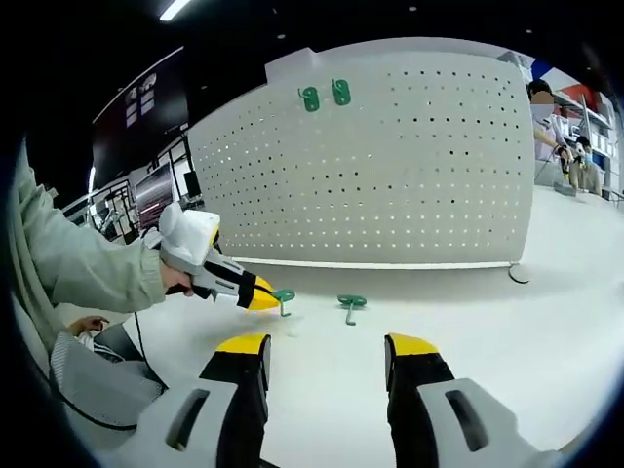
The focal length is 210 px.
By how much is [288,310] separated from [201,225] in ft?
0.625

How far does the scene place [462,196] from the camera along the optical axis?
26.8 cm

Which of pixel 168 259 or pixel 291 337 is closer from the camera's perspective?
pixel 168 259

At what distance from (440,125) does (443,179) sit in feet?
0.279

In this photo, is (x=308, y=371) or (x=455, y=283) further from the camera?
(x=455, y=283)

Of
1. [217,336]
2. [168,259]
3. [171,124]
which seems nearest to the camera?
[168,259]

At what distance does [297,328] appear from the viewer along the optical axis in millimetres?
280

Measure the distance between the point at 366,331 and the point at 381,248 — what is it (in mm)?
160

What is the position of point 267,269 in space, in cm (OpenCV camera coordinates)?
(-12.7, 6.7, 45.2)

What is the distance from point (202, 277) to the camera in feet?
0.737

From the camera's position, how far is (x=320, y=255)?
0.414m

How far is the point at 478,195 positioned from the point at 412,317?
0.216m

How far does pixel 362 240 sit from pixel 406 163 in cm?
15.5

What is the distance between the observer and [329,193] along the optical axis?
1.137 ft

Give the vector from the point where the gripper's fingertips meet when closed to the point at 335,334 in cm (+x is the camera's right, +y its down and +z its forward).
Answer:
(0.5, 7.2, 13.0)

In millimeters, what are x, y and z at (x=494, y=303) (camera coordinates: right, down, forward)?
(258, 97, 222)

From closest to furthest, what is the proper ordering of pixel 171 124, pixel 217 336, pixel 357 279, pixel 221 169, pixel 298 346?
pixel 298 346
pixel 217 336
pixel 357 279
pixel 221 169
pixel 171 124

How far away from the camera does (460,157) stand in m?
0.243

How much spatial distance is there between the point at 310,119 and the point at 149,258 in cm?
31.4

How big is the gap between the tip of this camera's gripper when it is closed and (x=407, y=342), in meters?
0.050

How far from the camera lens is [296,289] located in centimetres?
36.8

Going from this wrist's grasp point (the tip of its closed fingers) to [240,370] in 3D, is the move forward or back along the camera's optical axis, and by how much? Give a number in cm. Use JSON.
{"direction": "back", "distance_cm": 6.5}

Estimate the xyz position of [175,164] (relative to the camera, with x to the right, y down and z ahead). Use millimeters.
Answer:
(-4092, -2080, 4311)

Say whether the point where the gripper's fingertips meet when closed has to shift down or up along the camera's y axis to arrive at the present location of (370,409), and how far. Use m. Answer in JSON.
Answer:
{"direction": "down", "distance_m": 0.115}

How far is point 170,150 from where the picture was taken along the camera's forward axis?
14.308 feet

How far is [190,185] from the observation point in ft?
7.867

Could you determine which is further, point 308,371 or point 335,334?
point 335,334
